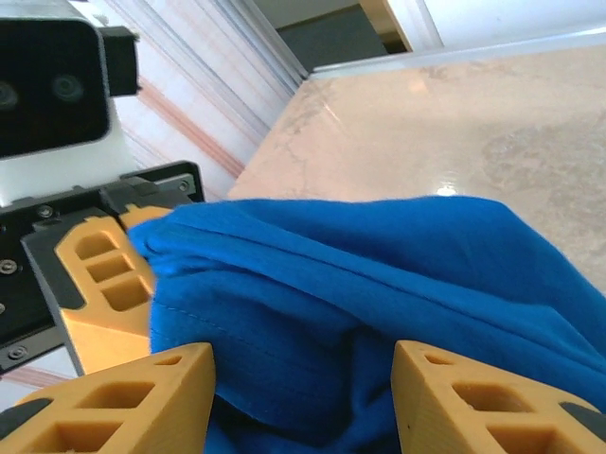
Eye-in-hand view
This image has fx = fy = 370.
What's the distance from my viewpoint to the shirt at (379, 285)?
9.2 centimetres
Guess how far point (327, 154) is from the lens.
59.6 centimetres
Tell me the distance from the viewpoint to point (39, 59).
11.1 centimetres
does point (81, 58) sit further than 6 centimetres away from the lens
Yes
